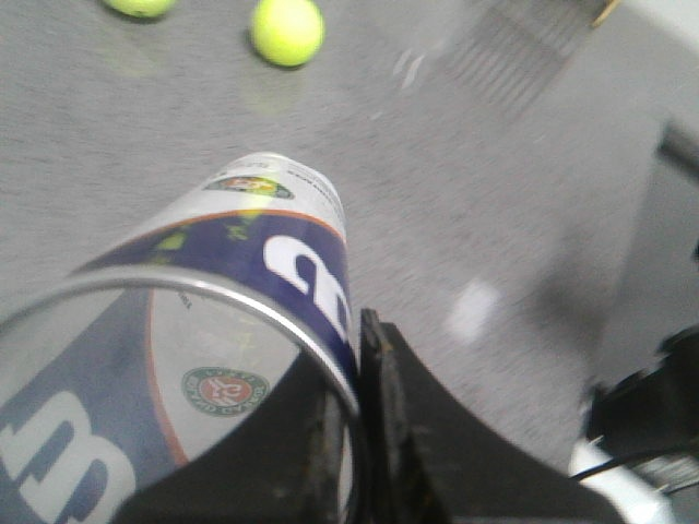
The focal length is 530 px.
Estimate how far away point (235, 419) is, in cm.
15.7
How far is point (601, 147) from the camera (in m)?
0.645
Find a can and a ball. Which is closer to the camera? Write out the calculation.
Can: at (161, 344), depth ≈ 16.2 cm
Ball: at (287, 27), depth ≈ 47.2 cm
Depths: 16.2 < 47.2
Closer: can
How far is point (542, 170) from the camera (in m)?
0.565
